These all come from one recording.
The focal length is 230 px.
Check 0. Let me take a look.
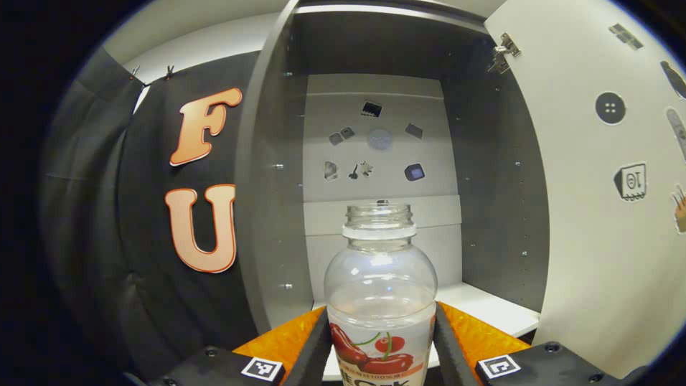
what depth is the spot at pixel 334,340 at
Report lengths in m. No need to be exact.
0.11
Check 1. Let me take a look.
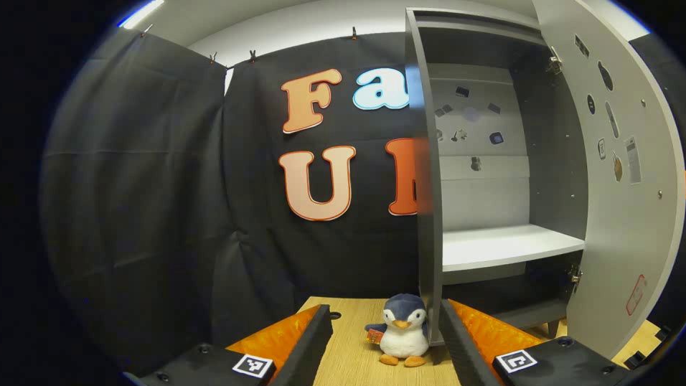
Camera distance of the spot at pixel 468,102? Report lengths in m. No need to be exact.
0.61
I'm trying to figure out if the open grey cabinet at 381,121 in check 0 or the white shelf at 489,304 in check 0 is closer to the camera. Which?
white shelf
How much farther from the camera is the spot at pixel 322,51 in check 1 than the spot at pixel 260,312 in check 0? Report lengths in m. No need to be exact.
0.77
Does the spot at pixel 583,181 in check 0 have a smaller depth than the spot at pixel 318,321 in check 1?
nope
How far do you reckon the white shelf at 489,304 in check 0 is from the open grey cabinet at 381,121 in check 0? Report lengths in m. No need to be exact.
0.51
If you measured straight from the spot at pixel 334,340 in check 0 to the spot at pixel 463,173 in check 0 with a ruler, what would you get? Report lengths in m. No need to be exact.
0.48
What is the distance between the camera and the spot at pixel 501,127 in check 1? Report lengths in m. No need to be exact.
0.58
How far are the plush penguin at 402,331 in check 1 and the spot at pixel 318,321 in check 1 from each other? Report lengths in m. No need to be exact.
0.45
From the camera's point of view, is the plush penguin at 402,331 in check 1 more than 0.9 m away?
nope
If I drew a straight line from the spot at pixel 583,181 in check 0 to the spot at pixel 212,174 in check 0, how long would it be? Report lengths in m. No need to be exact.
0.88
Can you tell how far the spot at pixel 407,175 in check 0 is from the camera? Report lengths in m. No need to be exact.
0.51
